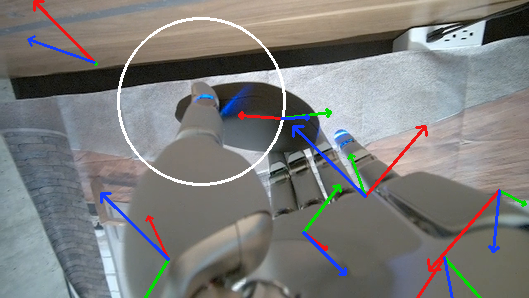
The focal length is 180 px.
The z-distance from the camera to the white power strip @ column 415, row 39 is 39.7cm.
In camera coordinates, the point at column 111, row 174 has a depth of 60.7cm.
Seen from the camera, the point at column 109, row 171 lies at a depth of 60.5cm.
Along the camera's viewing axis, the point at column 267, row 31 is 37.9cm out.
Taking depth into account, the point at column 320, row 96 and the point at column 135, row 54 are 48.1cm apart.
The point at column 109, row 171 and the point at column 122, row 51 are 36.3cm apart.
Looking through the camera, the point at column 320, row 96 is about 44.7cm away.
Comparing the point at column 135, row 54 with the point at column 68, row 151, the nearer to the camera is the point at column 135, row 54.
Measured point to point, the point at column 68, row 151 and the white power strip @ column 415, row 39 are 103.1cm apart.
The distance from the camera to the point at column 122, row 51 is 44.4cm.
